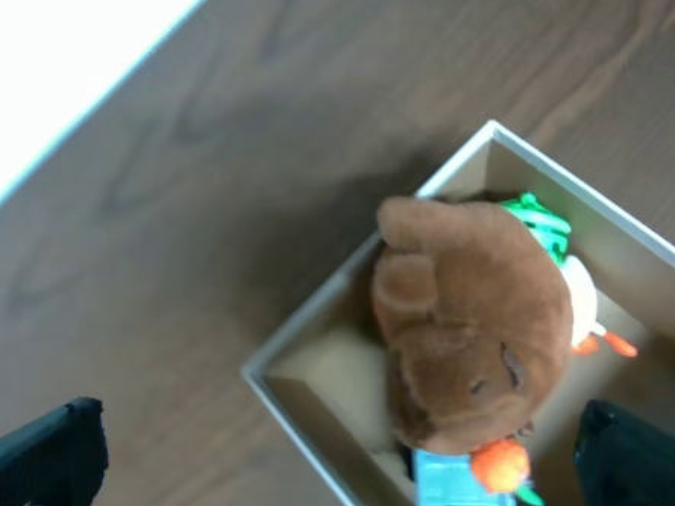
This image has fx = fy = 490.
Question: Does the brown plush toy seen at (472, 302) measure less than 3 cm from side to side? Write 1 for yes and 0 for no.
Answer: 0

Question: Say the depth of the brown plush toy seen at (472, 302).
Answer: Maybe 0.201 m.

